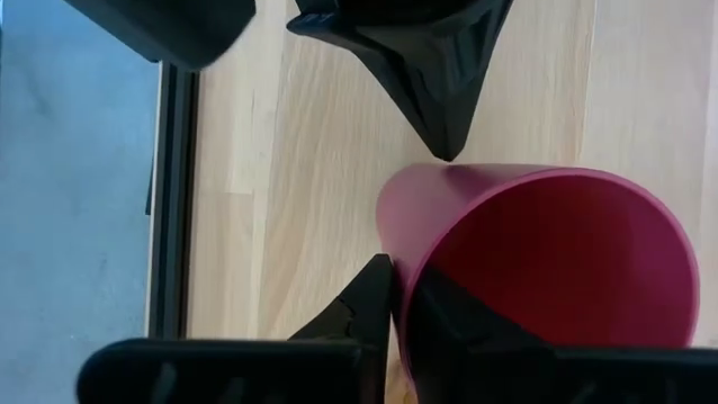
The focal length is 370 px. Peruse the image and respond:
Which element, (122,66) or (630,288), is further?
(122,66)

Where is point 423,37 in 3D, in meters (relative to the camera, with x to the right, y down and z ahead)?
(0.018, -0.047, 0.104)

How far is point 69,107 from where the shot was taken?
1166 millimetres

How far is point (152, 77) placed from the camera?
1.127 m

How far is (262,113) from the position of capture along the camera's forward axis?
291mm

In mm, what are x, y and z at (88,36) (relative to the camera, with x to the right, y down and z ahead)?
(-865, -528, 1163)

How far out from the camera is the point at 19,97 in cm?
118.9

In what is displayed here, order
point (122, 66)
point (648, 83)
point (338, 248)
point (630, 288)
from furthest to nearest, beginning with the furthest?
point (122, 66) > point (648, 83) > point (338, 248) > point (630, 288)

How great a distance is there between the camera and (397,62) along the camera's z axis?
128mm

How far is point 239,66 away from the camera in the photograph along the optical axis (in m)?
0.295

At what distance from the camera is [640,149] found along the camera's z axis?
26.2 cm

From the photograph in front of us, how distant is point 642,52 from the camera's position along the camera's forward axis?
0.865ft

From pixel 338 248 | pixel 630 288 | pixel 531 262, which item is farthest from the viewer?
pixel 338 248

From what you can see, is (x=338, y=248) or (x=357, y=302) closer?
(x=357, y=302)

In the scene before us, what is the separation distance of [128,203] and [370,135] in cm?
115.2

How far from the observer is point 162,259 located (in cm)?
28.8

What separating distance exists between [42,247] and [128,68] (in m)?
0.644

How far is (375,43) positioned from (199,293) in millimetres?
249

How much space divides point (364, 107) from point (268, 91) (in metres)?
0.096

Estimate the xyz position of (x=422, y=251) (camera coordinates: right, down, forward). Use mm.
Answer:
(14, 11, 81)

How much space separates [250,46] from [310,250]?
17.5 centimetres

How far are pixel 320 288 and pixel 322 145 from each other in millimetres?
94

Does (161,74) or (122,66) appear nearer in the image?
(161,74)
